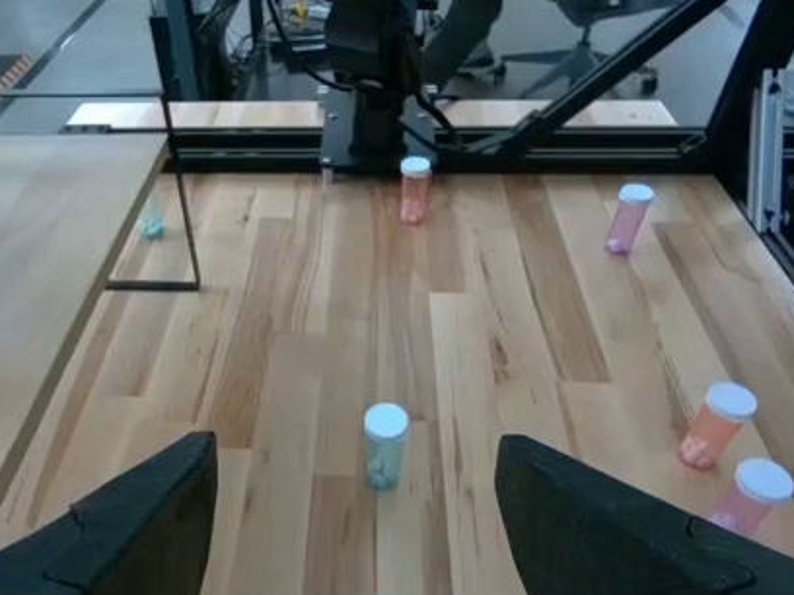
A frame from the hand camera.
Query: Determine the displacement, expressed in the gripper frame, that brings the fingertips to the cap @ (x=763, y=479). (Unit: inches) Reply in plain English.
Result: Approximately 9.2 inches to the right, 4.8 inches down and 7.8 inches forward.
